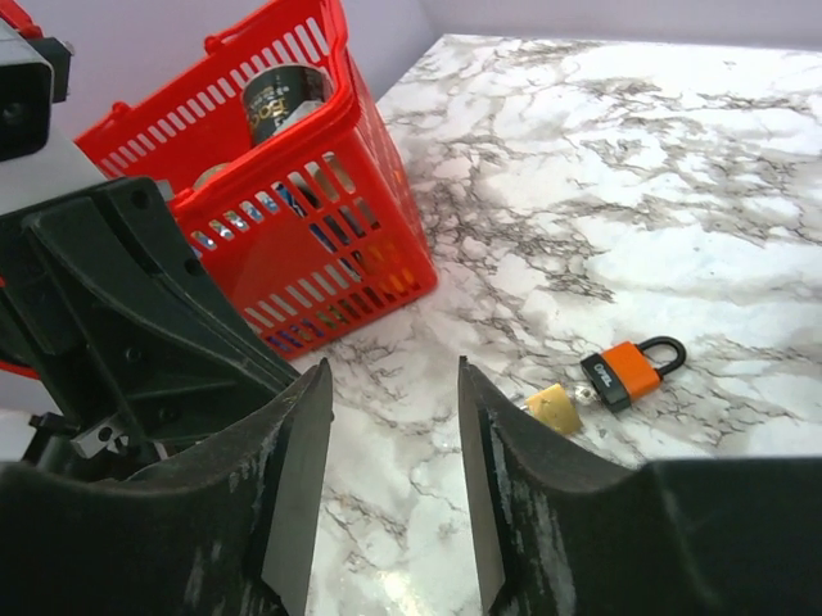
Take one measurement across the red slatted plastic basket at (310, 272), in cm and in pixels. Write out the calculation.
True size ≈ 35.7 cm
Opposite edges: (201, 60), (353, 327)
Size in pixels = √((353 − 201)² + (327 − 60)²) = 307 px
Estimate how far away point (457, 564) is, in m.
0.373
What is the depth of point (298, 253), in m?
0.442
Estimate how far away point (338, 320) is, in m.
0.532
